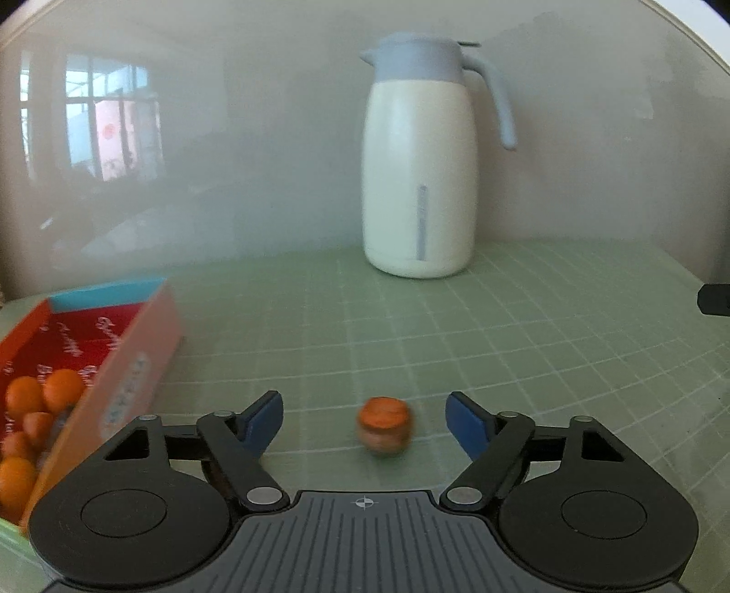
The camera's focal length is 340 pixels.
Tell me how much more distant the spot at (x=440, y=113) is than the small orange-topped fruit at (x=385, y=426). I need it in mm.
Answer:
117
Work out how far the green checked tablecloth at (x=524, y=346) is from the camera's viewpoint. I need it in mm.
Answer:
259
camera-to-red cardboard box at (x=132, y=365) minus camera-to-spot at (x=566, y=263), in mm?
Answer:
-215
